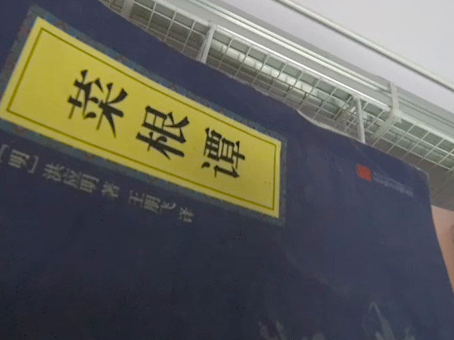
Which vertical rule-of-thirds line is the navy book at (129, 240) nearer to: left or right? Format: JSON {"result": "left"}
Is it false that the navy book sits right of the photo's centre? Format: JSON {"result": "yes"}
